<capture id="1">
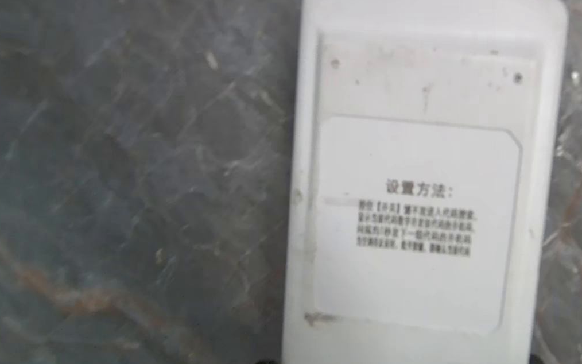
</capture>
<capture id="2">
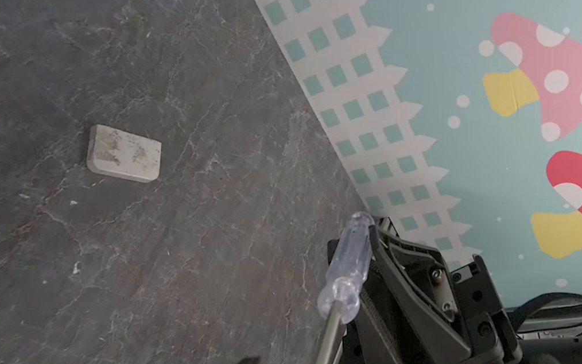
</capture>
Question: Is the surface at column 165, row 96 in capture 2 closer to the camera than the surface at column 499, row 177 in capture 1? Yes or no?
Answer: no

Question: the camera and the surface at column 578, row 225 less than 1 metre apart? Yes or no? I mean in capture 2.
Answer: yes

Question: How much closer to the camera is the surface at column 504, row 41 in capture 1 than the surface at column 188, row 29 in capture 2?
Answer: 0.409 metres

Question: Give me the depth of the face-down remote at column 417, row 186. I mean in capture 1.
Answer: 0.071 metres

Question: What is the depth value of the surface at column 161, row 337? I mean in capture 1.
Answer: 0.134 metres

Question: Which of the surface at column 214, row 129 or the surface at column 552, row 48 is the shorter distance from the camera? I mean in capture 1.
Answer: the surface at column 552, row 48

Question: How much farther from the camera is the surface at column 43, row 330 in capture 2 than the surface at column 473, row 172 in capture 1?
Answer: 0.258 metres

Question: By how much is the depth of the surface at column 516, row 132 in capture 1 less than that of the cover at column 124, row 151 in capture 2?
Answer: 0.316 metres

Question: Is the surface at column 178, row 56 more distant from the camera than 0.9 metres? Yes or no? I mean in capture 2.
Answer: no

